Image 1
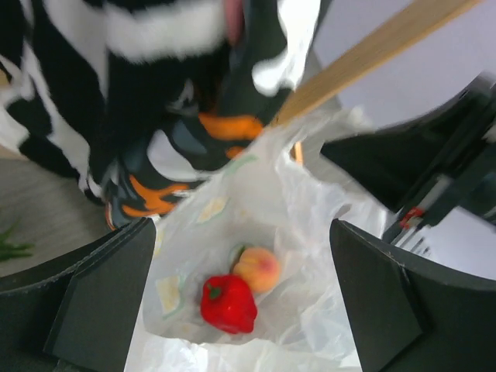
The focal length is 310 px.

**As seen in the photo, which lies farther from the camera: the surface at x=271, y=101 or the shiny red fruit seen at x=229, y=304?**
The shiny red fruit seen at x=229, y=304

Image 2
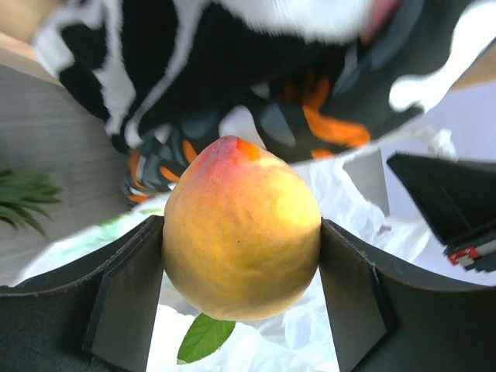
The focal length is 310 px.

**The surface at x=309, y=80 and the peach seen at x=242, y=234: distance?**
67mm

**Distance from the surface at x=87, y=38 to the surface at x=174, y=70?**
122mm

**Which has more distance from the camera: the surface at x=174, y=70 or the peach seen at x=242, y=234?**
The surface at x=174, y=70

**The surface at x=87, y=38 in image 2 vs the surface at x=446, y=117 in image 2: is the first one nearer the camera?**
Yep

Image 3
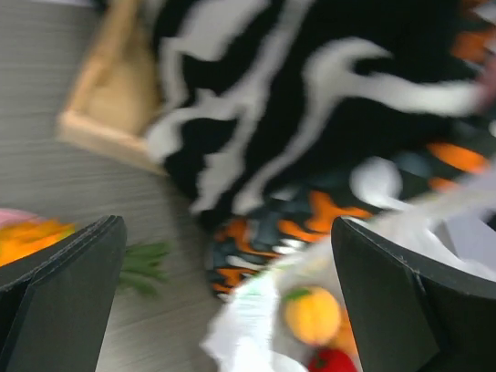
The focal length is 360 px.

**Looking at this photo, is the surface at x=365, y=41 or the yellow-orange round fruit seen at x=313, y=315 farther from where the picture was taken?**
The yellow-orange round fruit seen at x=313, y=315

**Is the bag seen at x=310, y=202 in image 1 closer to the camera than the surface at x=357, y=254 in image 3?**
Nope

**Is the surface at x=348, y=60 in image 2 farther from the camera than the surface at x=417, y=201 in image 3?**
Nope

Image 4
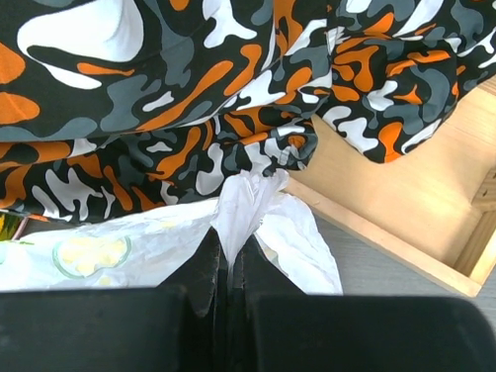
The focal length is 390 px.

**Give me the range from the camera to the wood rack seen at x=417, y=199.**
438mm

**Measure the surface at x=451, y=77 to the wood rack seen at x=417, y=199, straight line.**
133mm

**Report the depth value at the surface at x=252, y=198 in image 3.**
349mm

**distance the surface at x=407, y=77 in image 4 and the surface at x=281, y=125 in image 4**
143mm

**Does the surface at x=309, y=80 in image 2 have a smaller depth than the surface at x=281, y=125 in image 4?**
Yep

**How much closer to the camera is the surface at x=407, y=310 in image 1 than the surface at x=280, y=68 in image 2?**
43mm

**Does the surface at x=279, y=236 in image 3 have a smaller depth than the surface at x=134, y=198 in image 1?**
Nope

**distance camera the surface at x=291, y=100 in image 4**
386mm

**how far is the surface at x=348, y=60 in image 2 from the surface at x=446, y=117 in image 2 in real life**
686mm

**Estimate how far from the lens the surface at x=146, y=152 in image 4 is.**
362mm

